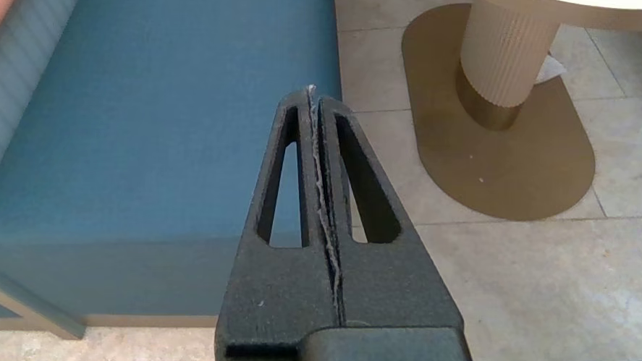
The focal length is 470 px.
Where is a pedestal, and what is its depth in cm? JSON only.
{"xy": [506, 152], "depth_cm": 106.0}
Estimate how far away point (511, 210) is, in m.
0.976
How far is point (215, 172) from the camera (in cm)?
62.5
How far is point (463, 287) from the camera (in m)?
0.898
